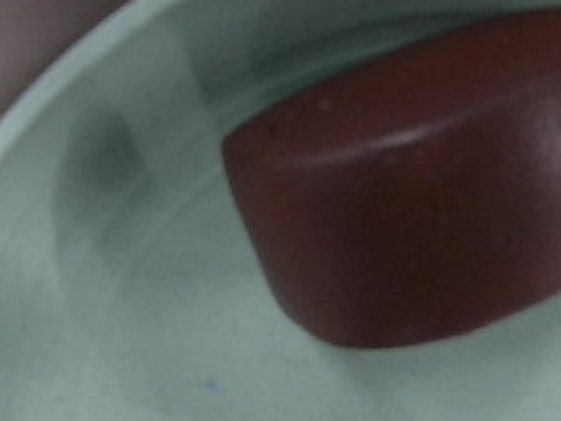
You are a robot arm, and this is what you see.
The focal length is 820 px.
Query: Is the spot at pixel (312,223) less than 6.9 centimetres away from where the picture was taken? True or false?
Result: False
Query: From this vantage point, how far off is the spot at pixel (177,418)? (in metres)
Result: 0.155 metres.
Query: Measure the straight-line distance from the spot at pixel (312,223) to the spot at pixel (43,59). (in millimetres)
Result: Looks like 58 millimetres.
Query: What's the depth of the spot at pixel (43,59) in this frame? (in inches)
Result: Approximately 5.5 inches.
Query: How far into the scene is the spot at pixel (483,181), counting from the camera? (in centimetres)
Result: It's about 10.9 centimetres away.
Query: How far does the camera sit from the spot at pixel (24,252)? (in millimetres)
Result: Around 135 millimetres.
